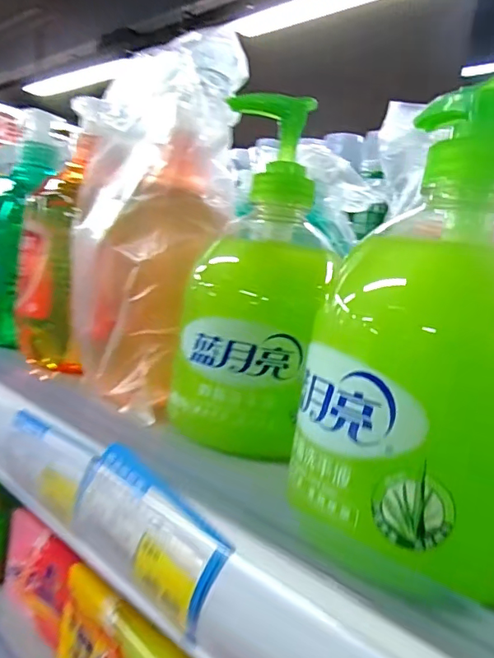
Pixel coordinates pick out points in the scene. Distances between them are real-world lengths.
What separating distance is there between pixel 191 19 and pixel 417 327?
2263 millimetres

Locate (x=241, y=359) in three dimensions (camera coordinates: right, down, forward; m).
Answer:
(-0.002, 0.013, 0.214)

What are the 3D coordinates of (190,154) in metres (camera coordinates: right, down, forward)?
(-0.028, -0.087, 0.253)

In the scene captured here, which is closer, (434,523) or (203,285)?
(434,523)

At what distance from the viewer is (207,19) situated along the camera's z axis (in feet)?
6.582

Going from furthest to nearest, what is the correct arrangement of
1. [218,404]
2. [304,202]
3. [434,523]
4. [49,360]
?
[49,360], [304,202], [218,404], [434,523]

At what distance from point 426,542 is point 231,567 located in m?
0.060

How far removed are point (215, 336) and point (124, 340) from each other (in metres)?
0.063

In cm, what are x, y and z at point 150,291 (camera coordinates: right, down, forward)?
(-4.9, -1.9, 25.7)

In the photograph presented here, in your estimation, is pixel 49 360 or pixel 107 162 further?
pixel 49 360

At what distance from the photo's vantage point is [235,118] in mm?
283

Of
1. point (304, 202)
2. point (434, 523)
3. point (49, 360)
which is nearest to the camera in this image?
point (434, 523)

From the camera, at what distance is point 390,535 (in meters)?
0.132

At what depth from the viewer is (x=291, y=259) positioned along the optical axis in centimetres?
23.3

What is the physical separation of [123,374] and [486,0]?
196.8 centimetres

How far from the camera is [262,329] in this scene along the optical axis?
214 millimetres

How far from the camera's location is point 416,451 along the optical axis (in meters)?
0.129

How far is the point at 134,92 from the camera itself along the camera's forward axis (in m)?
0.281

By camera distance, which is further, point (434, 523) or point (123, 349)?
point (123, 349)

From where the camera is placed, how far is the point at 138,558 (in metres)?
0.176

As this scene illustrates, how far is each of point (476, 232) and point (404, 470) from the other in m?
0.079

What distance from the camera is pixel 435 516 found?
12.8cm
